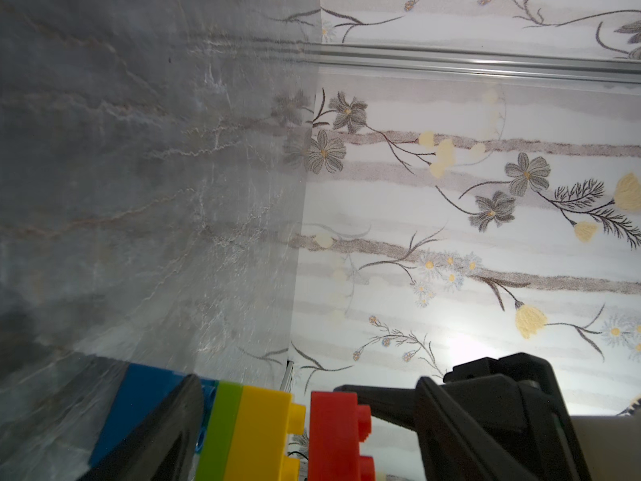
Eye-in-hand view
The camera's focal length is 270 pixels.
Prompt: depth from camera for the lime-green brick
Report lengths in centimetres. Number only.
Response: 9.1

Prompt: Is the lime-green brick positioned to the left or right of the gripper in this frame?
Response: left

Prompt: Which one, up or down in the camera frame, makes the tool point straight at the lime-green brick?
Response: down

